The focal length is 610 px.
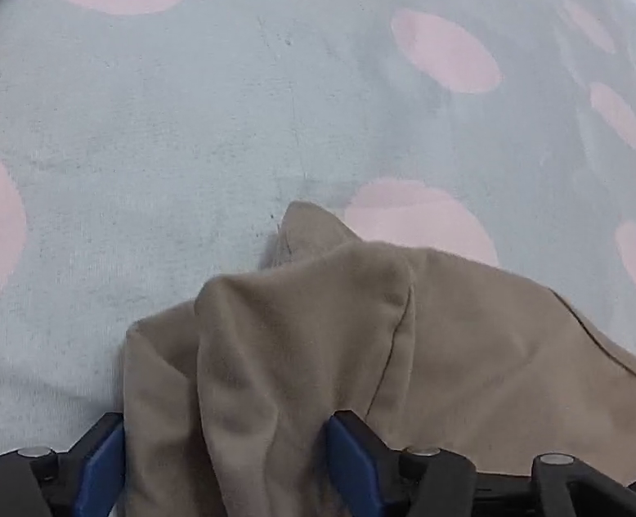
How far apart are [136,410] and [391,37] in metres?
0.24

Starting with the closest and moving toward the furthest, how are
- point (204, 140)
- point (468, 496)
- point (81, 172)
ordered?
point (468, 496) → point (81, 172) → point (204, 140)

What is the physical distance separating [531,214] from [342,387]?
0.566 feet

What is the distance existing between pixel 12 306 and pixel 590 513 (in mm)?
146

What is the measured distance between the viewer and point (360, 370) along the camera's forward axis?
159 millimetres

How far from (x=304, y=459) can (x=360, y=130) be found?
155 millimetres

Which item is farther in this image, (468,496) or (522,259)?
(522,259)

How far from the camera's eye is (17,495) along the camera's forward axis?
8.0cm

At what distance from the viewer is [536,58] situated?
399mm

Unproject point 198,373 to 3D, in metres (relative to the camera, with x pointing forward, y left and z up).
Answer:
(0.144, 0.029, -0.028)

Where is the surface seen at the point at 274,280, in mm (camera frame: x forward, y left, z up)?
(157, 11, -6)

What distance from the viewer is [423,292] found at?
0.587 feet

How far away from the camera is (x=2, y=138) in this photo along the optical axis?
17.4 centimetres

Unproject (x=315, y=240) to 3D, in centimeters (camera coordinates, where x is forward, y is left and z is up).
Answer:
(18.0, 0.1, 0.5)

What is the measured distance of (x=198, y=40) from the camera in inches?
9.39

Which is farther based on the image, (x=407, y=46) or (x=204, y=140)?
(x=407, y=46)

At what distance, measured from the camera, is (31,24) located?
20.2 centimetres

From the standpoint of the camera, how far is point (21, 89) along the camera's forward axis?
18.6cm

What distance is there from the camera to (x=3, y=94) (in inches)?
7.15

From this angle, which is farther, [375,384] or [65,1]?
[65,1]

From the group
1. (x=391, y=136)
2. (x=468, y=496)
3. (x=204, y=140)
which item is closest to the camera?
(x=468, y=496)

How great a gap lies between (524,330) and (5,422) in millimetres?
157
